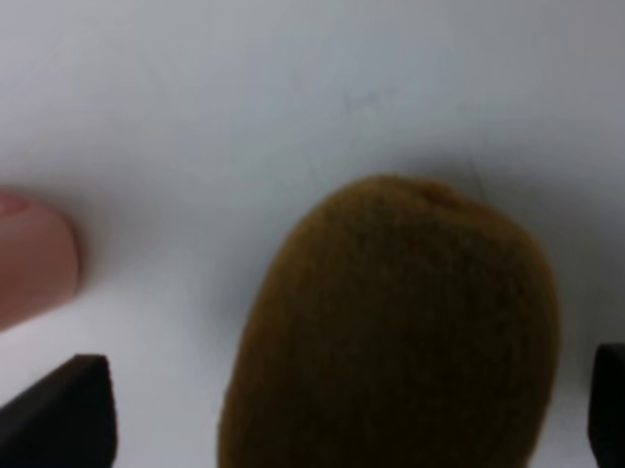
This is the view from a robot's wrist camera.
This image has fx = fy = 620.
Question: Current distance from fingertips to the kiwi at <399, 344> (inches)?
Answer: 0.7 in.

